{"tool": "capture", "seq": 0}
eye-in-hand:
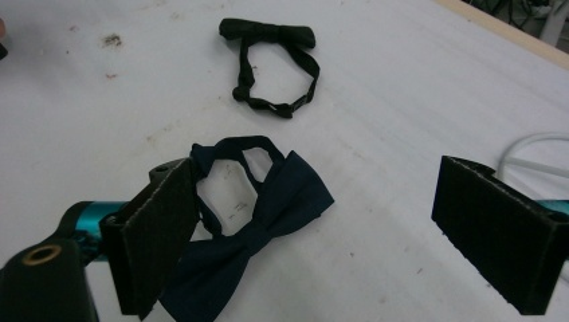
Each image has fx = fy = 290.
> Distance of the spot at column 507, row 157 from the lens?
Approximately 23.4 centimetres.
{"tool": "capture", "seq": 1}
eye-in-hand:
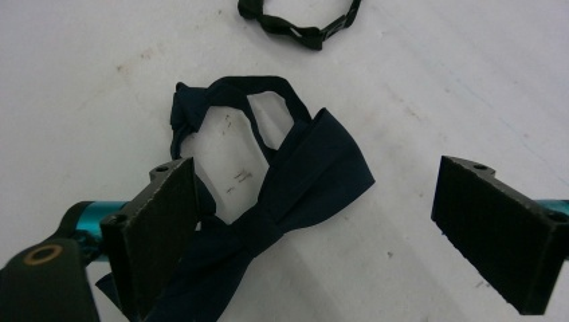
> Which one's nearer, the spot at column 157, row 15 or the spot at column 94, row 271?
The spot at column 94, row 271.
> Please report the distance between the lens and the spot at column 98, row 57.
Approximately 17.2 centimetres.
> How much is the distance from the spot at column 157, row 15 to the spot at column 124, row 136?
Approximately 8.2 centimetres.
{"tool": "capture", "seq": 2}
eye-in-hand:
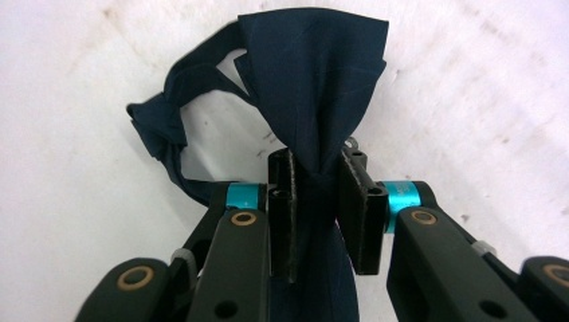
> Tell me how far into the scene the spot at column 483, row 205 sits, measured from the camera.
Approximately 11.6 centimetres.
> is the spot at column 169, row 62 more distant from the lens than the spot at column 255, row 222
Yes.
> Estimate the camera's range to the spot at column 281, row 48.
Approximately 9.4 centimetres.
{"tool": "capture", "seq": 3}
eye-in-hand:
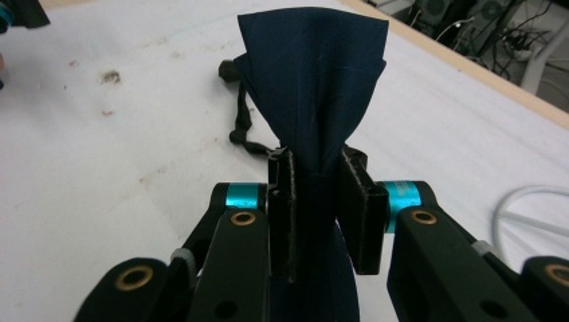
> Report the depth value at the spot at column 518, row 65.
Approximately 151.5 centimetres.
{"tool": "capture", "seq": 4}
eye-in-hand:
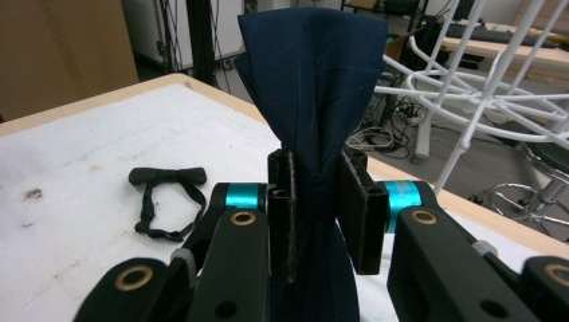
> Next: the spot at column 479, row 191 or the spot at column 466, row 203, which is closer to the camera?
The spot at column 466, row 203.
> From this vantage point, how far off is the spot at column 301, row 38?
Approximately 9.1 centimetres.
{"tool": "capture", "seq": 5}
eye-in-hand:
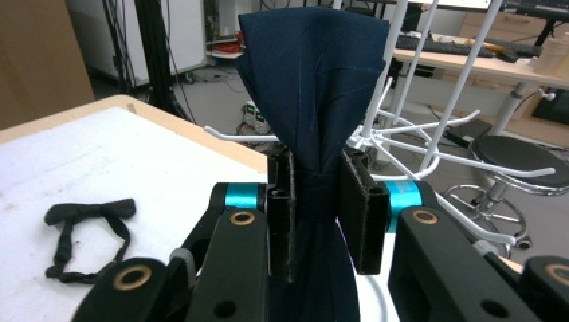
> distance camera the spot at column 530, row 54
Approximately 130.2 centimetres.
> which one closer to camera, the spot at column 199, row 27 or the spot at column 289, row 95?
The spot at column 289, row 95.
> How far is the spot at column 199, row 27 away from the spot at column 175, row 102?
Approximately 120.0 centimetres.
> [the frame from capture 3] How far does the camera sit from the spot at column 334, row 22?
Approximately 9.3 centimetres.
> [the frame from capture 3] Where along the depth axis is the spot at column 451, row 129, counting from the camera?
Approximately 29.2 centimetres.
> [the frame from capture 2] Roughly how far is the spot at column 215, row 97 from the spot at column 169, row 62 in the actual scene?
Approximately 2.9 centimetres.
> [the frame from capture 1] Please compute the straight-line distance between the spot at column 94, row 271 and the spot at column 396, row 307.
Approximately 13.7 centimetres.
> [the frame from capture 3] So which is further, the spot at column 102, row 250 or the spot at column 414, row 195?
The spot at column 102, row 250.
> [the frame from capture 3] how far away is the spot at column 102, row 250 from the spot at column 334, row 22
Approximately 20.7 centimetres.
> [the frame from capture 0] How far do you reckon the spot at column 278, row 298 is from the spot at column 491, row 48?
Approximately 33.5 centimetres.
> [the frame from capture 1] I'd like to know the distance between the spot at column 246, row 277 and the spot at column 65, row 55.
Approximately 16.6 centimetres.
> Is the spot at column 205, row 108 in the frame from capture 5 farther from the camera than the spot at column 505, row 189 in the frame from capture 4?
Yes.
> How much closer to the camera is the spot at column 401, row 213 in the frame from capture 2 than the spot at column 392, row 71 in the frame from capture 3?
27.2 centimetres.
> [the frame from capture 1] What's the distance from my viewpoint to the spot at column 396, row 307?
Approximately 13.7 centimetres.
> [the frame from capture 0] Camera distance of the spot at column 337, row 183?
Approximately 22.3 centimetres.
